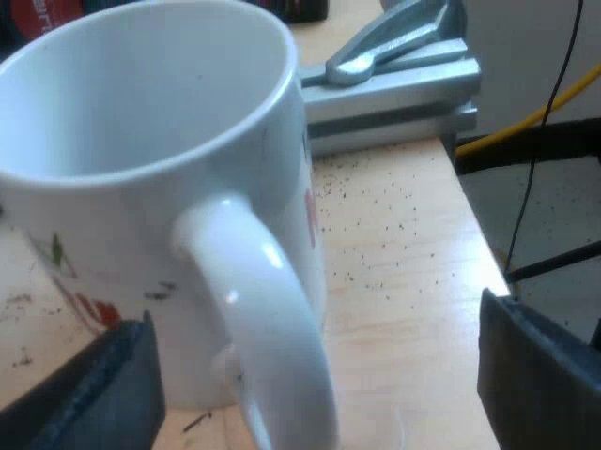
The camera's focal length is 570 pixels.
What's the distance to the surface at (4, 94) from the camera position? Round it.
15cm, roughly.
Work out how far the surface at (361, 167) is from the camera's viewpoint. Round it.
26cm or so.
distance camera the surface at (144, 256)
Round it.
The depth is 13cm.
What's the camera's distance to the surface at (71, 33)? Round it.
I'd say 16cm.
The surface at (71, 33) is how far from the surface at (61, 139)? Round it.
It comes to 3cm.
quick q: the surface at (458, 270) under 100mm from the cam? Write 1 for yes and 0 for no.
0
